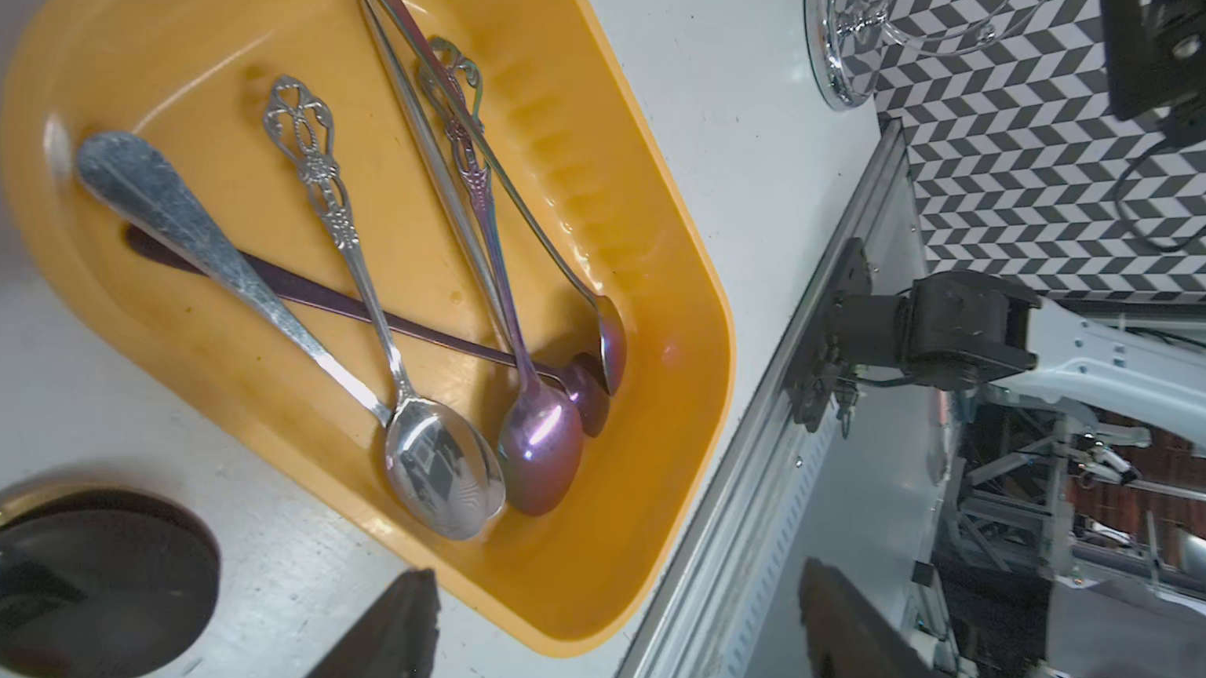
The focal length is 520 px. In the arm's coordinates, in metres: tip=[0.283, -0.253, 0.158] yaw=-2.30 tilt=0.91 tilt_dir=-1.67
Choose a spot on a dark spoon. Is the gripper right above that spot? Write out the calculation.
Dark spoon: pixel (87, 586)
Going straight down, the gripper lands at: (321, 437)
Error right in the picture ≈ -0.060 m
Error up in the picture ≈ -0.024 m
Picture right, in the arm's axes = (cos(yaw), sin(yaw)) = (cos(-2.30), sin(-2.30)) = (-0.666, -0.746)
Picture up, in the arm's axes = (-sin(yaw), cos(yaw)) = (0.746, -0.666)
Move = error right · picture right + error up · picture up = -0.060 · (-0.666, -0.746) + (-0.024) · (0.746, -0.666) = (0.022, 0.061) m
New position = tip + move = (0.283, -0.253) + (0.022, 0.061) = (0.305, -0.192) m
Length of the move = √(0.022² + 0.061²) = 0.065 m
Lined up (within 0.02 m)? 0.065 ≥ 0.02, so no
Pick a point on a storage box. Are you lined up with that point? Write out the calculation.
Storage box: pixel (64, 48)
Going straight down, the gripper lands at: (321, 437)
Error right in the picture ≈ -0.066 m
Error up in the picture ≈ 0.094 m
Picture right, in the arm's axes = (cos(yaw), sin(yaw)) = (cos(-2.30), sin(-2.30)) = (-0.666, -0.746)
Picture up, in the arm's axes = (-sin(yaw), cos(yaw)) = (0.746, -0.666)
Move = error right · picture right + error up · picture up = -0.066 · (-0.666, -0.746) + 0.094 · (0.746, -0.666) = (0.114, -0.013) m
New position = tip + move = (0.283, -0.253) + (0.114, -0.013) = (0.397, -0.266) m
Length of the move = √(0.114² + (-0.013)²) = 0.115 m
Lined up (within 0.02 m)? 0.115 ≥ 0.02, so no
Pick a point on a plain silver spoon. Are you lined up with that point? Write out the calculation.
Plain silver spoon: pixel (252, 284)
Going straight down, the gripper lands at: (321, 437)
Error right in the picture ≈ -0.022 m
Error up in the picture ≈ 0.052 m
Picture right, in the arm's axes = (cos(yaw), sin(yaw)) = (cos(-2.30), sin(-2.30)) = (-0.666, -0.746)
Picture up, in the arm's axes = (-sin(yaw), cos(yaw)) = (0.746, -0.666)
Move = error right · picture right + error up · picture up = -0.022 · (-0.666, -0.746) + 0.052 · (0.746, -0.666) = (0.053, -0.018) m
New position = tip + move = (0.283, -0.253) + (0.053, -0.018) = (0.336, -0.271) m
Length of the move = √(0.053² + (-0.018)²) = 0.056 m
Lined up (within 0.02 m)? 0.056 ≥ 0.02, so no
